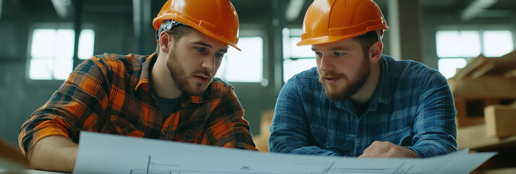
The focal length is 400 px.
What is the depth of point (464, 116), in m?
2.85
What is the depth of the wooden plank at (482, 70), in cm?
282.4
